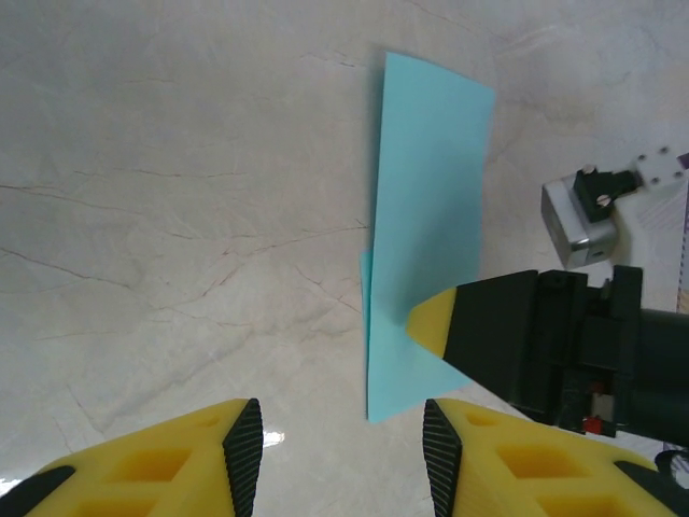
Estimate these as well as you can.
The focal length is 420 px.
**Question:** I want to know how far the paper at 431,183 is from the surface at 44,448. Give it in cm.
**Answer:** Around 21.6 centimetres.

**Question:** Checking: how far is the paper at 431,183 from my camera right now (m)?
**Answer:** Around 0.248 metres.

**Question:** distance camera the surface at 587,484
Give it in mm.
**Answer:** About 57 millimetres from the camera.

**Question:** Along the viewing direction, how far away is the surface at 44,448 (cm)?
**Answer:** Maybe 13.9 centimetres.

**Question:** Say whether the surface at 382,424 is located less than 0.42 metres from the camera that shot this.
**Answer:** Yep.

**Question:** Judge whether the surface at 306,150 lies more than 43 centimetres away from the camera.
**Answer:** Nope.

